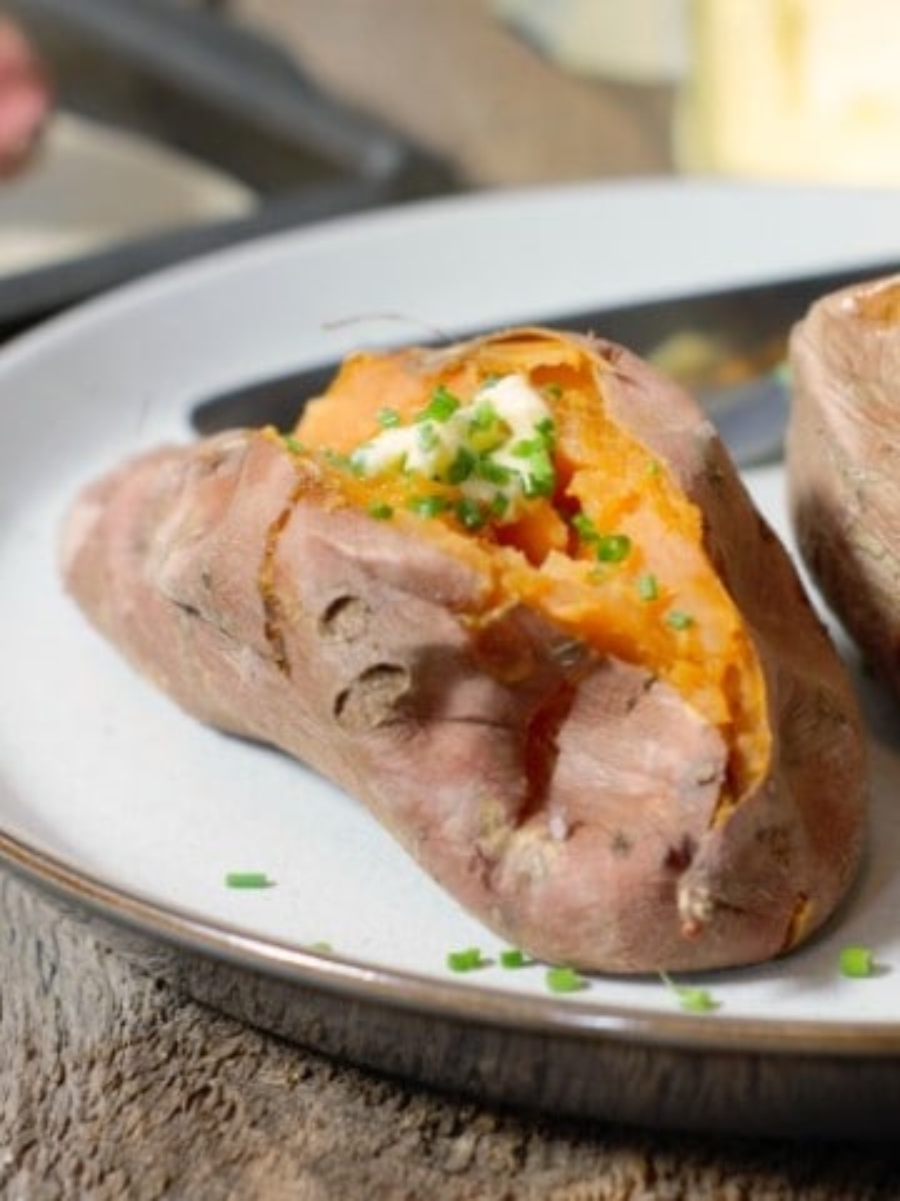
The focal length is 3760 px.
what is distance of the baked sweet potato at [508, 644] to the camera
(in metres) 0.550
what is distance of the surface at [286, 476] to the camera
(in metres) 0.568
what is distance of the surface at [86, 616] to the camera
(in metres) 0.666
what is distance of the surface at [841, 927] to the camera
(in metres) 0.562
